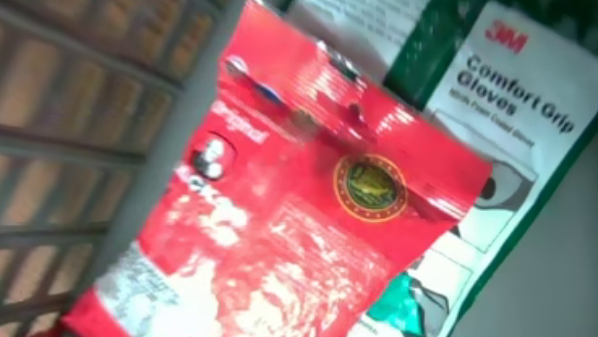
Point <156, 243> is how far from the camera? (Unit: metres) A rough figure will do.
Maybe 0.22 metres.
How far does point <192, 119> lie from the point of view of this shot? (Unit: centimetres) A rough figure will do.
The camera is 24 centimetres from point <192, 119>.
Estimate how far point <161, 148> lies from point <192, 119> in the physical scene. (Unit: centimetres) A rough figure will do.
About 2 centimetres, straight-line.
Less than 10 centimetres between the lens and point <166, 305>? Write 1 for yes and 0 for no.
0
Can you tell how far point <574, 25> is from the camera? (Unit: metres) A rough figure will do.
It's about 0.21 metres away.
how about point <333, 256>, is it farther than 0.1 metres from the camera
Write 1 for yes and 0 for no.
1
